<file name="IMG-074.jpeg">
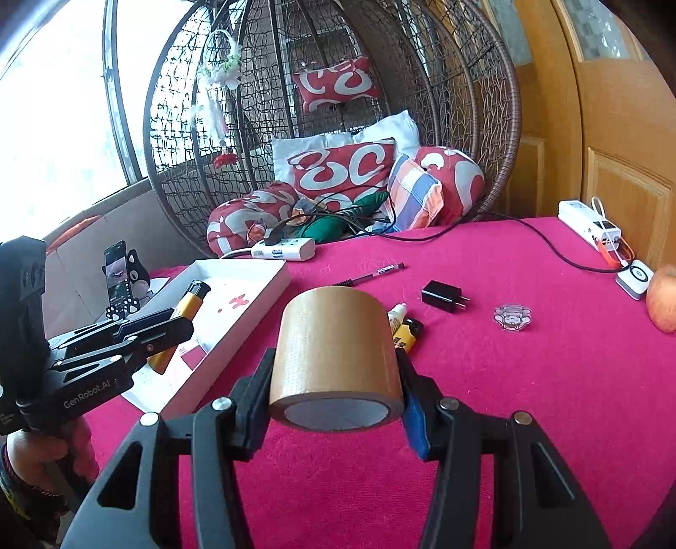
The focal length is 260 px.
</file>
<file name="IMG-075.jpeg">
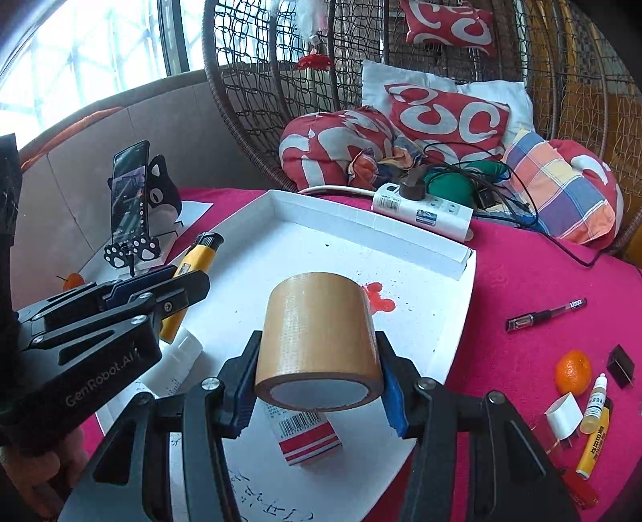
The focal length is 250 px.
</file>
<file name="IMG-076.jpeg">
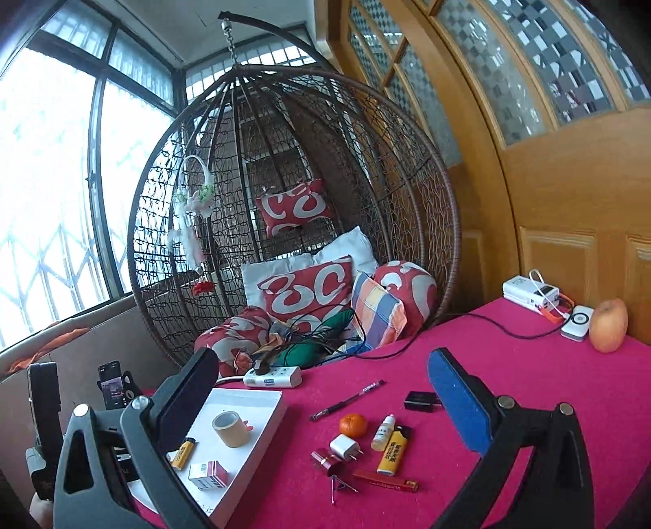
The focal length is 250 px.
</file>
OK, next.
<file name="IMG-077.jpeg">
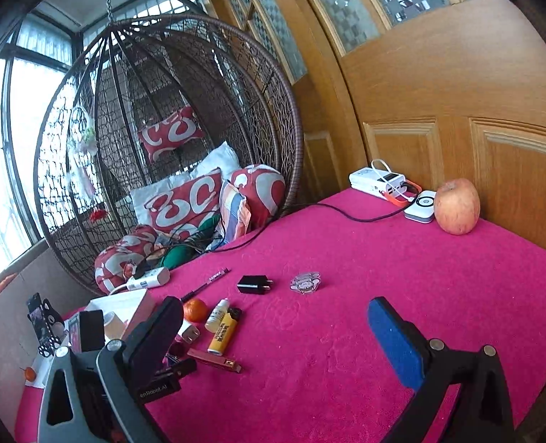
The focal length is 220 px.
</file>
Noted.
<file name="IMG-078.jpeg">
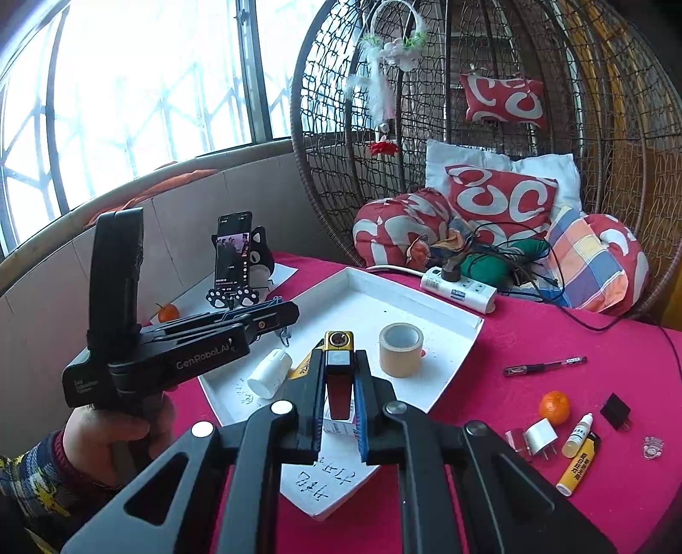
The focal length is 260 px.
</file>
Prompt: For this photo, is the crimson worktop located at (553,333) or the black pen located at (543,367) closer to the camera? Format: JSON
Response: {"value": "black pen"}

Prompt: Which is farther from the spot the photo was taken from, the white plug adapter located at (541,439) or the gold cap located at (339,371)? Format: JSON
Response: {"value": "white plug adapter"}

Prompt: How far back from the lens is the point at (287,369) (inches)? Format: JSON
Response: {"value_in": 12.1}

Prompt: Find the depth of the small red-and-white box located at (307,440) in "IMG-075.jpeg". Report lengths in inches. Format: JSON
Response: {"value_in": 4.4}

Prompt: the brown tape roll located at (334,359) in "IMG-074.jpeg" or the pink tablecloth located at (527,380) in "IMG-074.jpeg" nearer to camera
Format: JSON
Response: {"value": "brown tape roll"}

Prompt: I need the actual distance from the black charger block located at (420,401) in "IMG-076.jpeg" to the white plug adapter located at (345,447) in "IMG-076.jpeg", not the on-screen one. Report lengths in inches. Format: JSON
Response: {"value_in": 5.0}

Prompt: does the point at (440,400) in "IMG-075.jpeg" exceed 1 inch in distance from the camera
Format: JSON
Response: {"value": true}

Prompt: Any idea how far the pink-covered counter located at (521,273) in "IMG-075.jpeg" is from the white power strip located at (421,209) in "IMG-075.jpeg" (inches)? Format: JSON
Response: {"value_in": 5.6}

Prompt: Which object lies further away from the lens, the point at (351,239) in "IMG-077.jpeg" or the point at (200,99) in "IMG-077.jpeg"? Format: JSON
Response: {"value": "point at (200,99) in \"IMG-077.jpeg\""}

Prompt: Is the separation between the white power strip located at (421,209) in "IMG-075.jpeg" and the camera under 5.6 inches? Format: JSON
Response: {"value": false}

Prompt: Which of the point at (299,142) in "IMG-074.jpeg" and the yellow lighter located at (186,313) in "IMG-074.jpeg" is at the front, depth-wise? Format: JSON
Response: {"value": "yellow lighter located at (186,313) in \"IMG-074.jpeg\""}

